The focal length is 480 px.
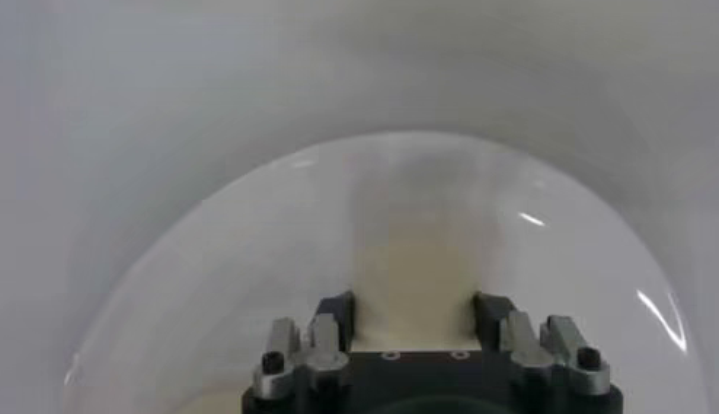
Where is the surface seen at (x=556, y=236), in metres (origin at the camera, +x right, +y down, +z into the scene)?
(0.097, 0.015, 0.229)

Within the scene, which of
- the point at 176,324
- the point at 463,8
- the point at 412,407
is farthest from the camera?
the point at 463,8

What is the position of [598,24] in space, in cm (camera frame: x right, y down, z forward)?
(13.0, -9.9, 24.9)

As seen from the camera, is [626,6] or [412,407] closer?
[412,407]

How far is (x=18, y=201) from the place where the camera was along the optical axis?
0.723 ft

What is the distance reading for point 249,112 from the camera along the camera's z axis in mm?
230

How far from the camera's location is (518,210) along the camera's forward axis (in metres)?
0.23

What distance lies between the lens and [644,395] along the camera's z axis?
24.0cm

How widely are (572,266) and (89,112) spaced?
0.24 m

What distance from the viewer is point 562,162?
0.25 metres

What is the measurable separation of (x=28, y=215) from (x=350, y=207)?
142 mm

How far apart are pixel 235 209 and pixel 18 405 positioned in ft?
0.43

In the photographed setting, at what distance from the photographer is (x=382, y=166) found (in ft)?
0.70

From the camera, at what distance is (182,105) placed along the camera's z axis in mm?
227

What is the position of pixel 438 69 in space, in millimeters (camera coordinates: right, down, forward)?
(40, -70, 240)

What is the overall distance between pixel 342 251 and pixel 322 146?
0.164 feet

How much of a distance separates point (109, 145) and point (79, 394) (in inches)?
4.19

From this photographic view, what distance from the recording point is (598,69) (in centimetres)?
24.9

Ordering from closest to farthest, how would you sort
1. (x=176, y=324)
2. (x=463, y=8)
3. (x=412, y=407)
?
(x=412, y=407)
(x=176, y=324)
(x=463, y=8)

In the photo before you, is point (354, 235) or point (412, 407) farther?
point (354, 235)

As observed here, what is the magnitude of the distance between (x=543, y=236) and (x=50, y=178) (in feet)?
0.75

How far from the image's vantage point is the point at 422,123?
23.9 centimetres

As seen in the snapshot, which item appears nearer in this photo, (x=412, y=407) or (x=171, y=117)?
(x=412, y=407)
